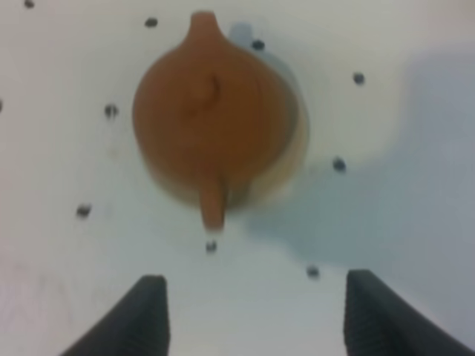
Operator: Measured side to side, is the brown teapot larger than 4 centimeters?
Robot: Yep
